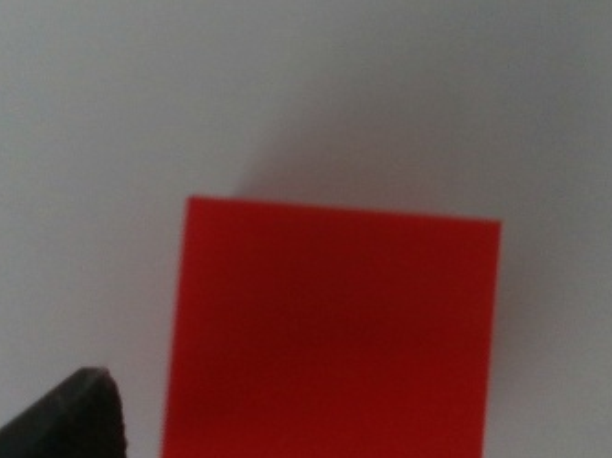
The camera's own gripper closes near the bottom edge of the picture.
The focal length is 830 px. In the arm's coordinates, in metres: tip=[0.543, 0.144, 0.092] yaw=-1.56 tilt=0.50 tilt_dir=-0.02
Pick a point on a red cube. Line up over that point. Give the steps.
Red cube: pixel (325, 413)
Where the gripper would land: (365, 425)
Offset right in the picture: about -0.007 m
Offset up in the picture: about 0.002 m
Picture right, in the arm's axes = (cos(yaw), sin(yaw)) = (cos(-1.56), sin(-1.56)) = (0.011, -1.000)
Picture up, in the arm's axes = (-sin(yaw), cos(yaw)) = (1.000, 0.011)
Move = offset right * picture right + offset up * picture up = -0.007 * (0.011, -1.000) + 0.002 * (1.000, 0.011) = (0.002, 0.007) m
Goal = tip + move = (0.543, 0.144) + (0.002, 0.007) = (0.545, 0.151) m
Distance to move = sqrt(0.002^2 + 0.007^2) = 0.007 m
Already lined up (within 0.02 m)? 0.007 < 0.02, so yes
